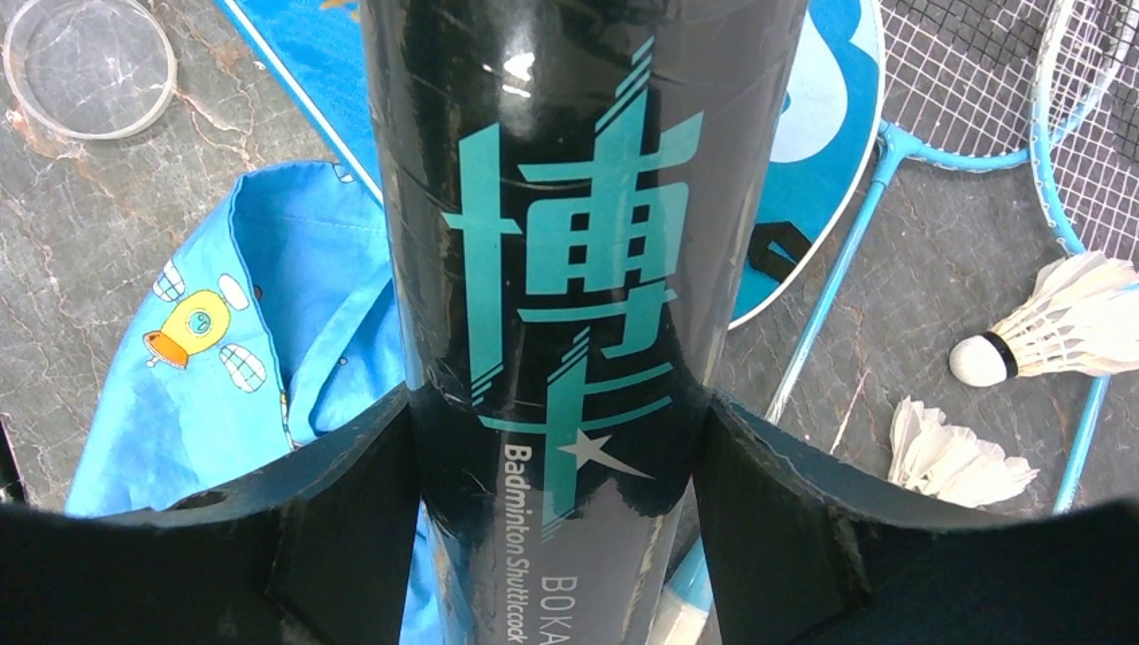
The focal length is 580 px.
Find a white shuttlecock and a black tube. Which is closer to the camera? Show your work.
White shuttlecock: pixel (1069, 332), depth ~ 28.2 cm
Black tube: pixel (575, 113), depth ~ 7.0 cm
Comparison: 7.0 < 28.2
Answer: black tube
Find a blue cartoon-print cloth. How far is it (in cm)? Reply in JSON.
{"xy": [258, 356], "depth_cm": 23.5}
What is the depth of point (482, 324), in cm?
8.8
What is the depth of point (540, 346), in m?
0.09
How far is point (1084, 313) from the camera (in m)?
0.28
